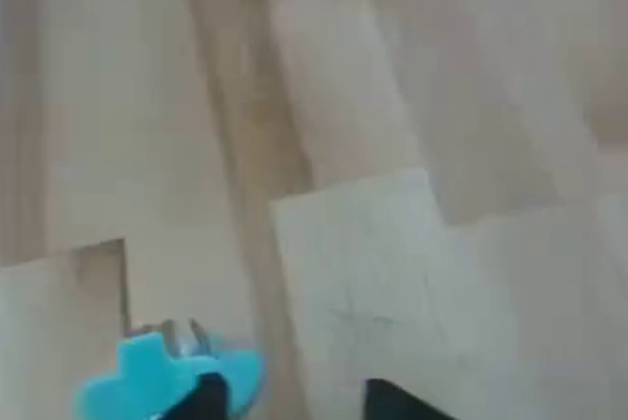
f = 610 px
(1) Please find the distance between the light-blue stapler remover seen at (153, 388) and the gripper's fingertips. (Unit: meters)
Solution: About 0.039 metres
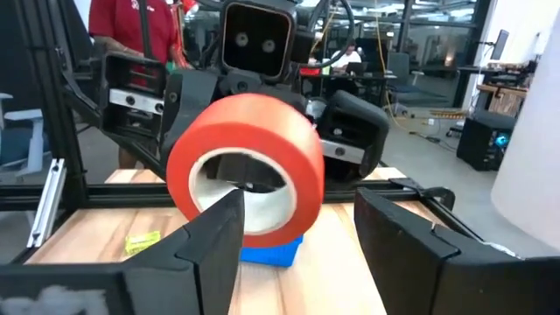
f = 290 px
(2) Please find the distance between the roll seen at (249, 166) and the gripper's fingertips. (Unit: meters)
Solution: About 0.027 metres
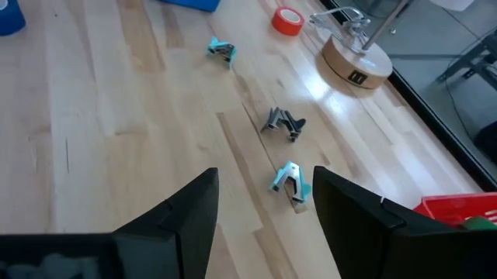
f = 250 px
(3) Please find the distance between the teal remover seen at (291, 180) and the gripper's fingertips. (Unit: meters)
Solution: About 0.192 metres
